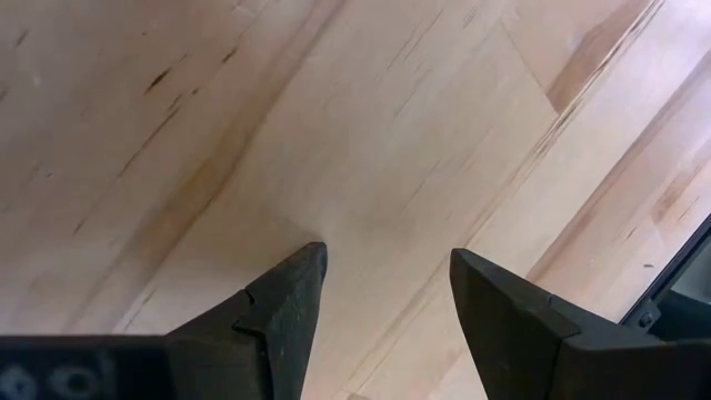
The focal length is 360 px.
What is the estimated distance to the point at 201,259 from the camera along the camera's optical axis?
8.6 cm

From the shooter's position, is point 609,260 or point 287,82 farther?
point 609,260

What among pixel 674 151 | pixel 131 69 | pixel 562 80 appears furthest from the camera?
pixel 674 151

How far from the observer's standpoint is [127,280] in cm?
8.4

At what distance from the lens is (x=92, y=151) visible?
71mm

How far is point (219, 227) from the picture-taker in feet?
0.28

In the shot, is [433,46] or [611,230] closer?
[433,46]

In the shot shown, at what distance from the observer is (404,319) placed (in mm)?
120

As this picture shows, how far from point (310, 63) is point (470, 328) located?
0.08 meters

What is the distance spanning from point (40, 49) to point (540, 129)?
12.1 cm

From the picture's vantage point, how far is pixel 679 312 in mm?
189

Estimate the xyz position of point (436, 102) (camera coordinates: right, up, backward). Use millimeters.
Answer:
(20, 26, -92)

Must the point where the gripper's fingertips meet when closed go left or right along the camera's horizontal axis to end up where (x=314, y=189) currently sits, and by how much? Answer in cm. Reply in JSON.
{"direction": "left", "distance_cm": 2.1}

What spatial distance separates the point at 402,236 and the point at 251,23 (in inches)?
2.60

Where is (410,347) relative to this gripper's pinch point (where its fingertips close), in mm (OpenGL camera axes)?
(8, -32, -18)

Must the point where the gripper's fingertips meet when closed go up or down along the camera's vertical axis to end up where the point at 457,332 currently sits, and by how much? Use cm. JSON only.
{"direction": "down", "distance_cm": 3.0}

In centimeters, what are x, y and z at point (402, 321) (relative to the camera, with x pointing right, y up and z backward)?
(1.5, -4.0, -12.0)

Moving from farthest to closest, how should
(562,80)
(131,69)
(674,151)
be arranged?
1. (674,151)
2. (562,80)
3. (131,69)

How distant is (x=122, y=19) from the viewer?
6.5 centimetres

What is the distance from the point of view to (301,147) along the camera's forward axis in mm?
82

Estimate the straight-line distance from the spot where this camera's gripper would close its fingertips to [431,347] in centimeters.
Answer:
4.4

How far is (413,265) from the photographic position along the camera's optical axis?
111mm

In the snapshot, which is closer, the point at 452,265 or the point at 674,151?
the point at 452,265

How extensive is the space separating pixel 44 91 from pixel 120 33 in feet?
0.06

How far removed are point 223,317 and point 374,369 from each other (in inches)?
3.05

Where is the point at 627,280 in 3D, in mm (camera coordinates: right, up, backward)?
(123, -36, -163)
